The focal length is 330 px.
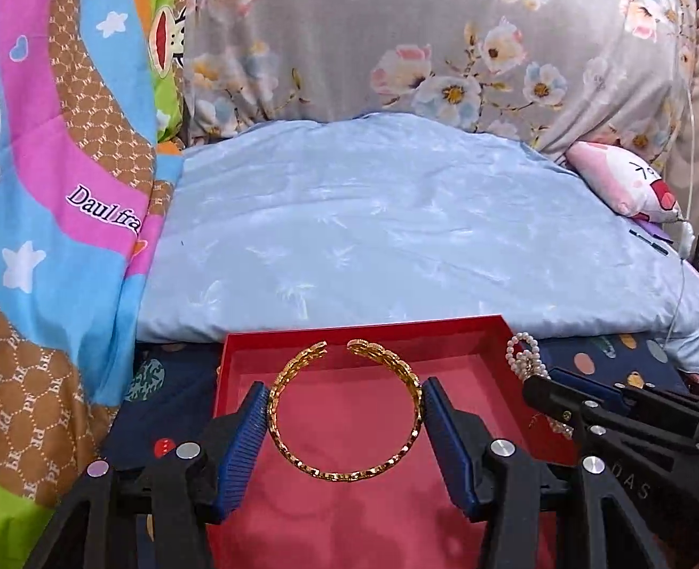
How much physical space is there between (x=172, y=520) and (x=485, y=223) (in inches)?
20.27

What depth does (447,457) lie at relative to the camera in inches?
3.10

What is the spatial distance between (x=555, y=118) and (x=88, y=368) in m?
1.278

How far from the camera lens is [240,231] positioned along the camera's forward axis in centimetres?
38.4

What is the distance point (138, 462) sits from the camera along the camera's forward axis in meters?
0.186

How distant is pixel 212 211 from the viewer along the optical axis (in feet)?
1.402

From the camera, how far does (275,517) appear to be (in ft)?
0.561

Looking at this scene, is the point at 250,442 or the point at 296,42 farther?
the point at 296,42

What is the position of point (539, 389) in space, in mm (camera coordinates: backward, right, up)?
(-146, 100, -54)

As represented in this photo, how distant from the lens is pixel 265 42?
2.353 ft

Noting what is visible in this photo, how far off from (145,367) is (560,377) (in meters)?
0.337

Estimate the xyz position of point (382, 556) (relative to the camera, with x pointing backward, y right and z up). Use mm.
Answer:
(-154, 22, -170)

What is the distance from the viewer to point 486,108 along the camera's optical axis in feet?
2.866

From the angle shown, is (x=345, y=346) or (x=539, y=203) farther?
(x=539, y=203)

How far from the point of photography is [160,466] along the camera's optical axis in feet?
0.197

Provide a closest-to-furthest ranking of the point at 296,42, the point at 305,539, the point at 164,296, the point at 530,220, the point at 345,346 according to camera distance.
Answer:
1. the point at 305,539
2. the point at 345,346
3. the point at 164,296
4. the point at 530,220
5. the point at 296,42

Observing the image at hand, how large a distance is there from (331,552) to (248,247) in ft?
1.016

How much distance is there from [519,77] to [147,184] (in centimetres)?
103.3

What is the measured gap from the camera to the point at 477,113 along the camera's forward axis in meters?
0.892

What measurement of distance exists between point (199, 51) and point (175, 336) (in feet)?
2.889

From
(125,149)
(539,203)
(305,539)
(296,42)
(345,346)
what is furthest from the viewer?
(296,42)

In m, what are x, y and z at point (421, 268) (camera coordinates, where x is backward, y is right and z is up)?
(-0.355, 0.079, 0.018)
